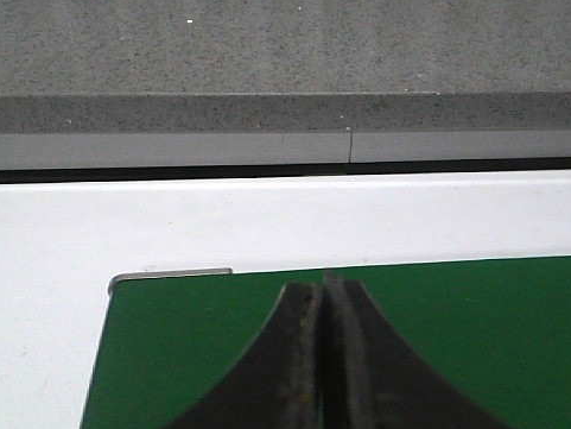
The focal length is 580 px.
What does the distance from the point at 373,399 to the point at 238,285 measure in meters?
0.318

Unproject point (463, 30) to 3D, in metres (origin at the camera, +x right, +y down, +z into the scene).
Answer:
(0.191, -0.198, 0.610)

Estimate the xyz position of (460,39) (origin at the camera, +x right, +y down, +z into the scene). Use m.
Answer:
(0.182, -0.182, 0.593)

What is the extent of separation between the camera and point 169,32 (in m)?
0.604

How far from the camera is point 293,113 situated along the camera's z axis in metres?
0.528

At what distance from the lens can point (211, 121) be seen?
1.757ft

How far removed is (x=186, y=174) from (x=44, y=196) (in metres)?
0.131

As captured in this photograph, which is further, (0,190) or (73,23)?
(73,23)

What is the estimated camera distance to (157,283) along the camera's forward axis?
1.276ft

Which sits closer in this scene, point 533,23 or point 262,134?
point 262,134

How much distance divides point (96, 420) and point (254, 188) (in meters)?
0.288

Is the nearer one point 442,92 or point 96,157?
point 442,92

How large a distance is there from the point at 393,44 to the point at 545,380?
1.226 ft

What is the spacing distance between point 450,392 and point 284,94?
46.0 cm

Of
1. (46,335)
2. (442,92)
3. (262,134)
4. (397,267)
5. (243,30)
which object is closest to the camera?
(397,267)

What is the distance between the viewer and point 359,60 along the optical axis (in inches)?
22.07

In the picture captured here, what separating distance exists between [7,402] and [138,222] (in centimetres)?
18.1

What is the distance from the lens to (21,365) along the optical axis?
42.4cm

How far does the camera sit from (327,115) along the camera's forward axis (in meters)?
0.531

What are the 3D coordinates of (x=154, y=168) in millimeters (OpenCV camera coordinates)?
(-129, -46, 583)

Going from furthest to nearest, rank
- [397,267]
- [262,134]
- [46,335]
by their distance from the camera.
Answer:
[262,134] → [46,335] → [397,267]

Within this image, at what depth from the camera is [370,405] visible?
2.80 inches

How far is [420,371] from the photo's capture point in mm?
80
